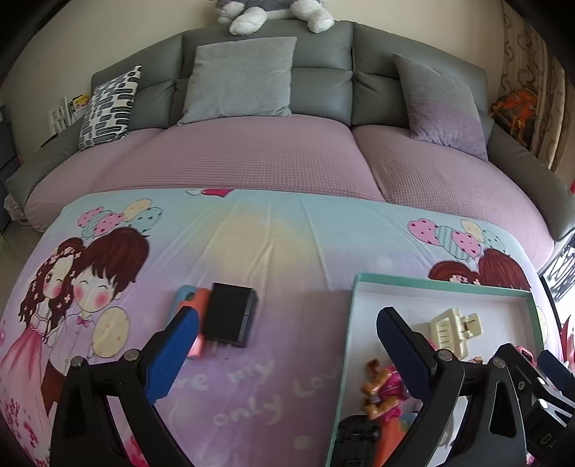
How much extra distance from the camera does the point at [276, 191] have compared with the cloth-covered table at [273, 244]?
8.4 centimetres
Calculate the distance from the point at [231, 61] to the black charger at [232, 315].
81.7 centimetres
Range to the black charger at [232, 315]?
17.6 centimetres
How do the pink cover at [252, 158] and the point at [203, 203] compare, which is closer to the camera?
the point at [203, 203]
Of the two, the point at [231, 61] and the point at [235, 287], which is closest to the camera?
the point at [235, 287]
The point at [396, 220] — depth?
29.3 centimetres
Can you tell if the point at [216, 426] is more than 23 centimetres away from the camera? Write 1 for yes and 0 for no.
0
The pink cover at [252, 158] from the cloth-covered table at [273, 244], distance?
25.0 centimetres
